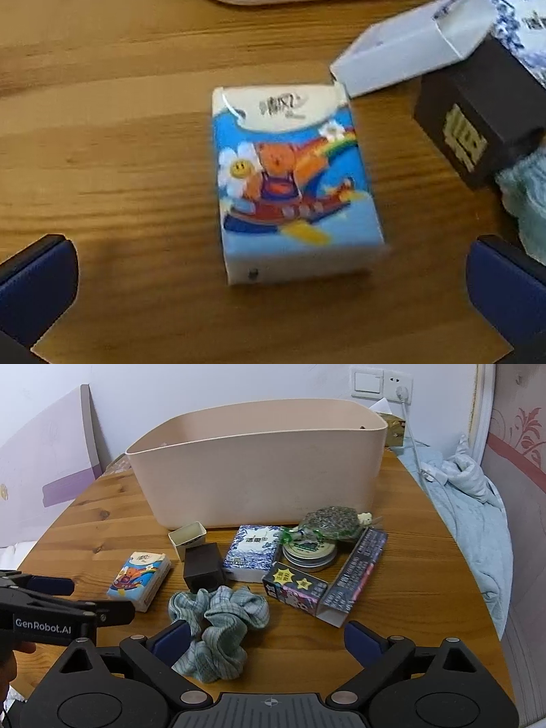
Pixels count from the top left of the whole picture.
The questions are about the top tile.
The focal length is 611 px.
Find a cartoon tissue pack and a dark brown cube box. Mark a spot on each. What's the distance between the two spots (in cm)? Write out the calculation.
Cartoon tissue pack: at (291, 181), depth ≈ 18.3 cm
Dark brown cube box: at (485, 121), depth ≈ 19.2 cm
Offset across the image ≈ 6.6 cm
Depth offset = 19.2 - 18.3 = 0.9 cm
Total distance = √(offset across the image² + depth offset²) = √(6.6² + 0.9²) = 6.7 cm
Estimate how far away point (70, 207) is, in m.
0.197
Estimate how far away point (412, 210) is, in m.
0.205
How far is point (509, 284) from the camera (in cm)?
11.5
